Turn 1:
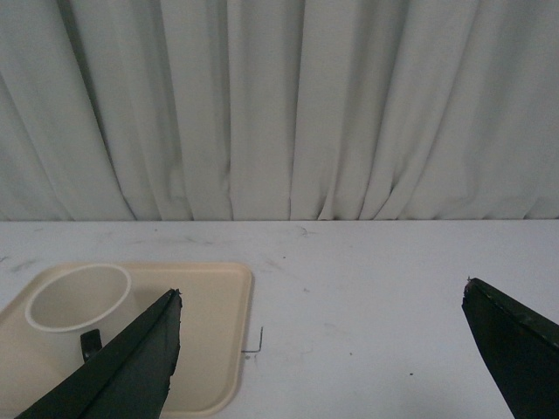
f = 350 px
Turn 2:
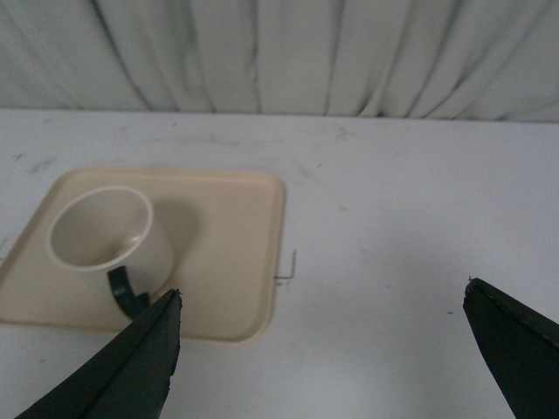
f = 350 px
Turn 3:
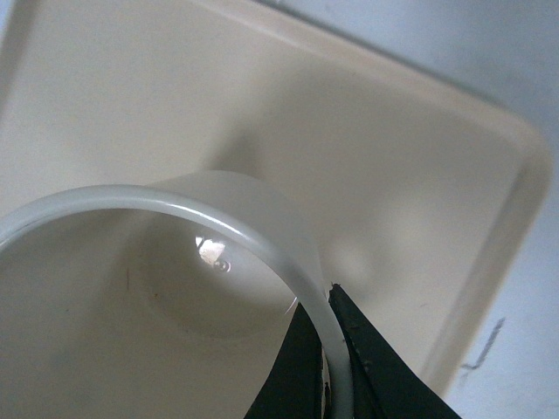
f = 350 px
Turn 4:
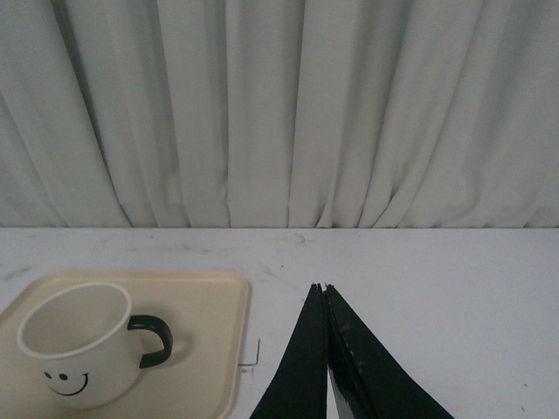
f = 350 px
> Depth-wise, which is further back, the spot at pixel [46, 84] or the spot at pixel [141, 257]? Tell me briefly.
The spot at pixel [141, 257] is more distant.
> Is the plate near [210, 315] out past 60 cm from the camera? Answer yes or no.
No.
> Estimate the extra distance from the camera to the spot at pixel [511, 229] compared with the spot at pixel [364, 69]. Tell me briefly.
That's about 16.3 cm.
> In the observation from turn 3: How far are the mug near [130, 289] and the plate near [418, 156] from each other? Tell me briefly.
Somewhere around 16.1 cm.
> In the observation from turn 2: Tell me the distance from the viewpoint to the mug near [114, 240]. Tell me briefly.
Roughly 39.8 cm from the viewpoint.
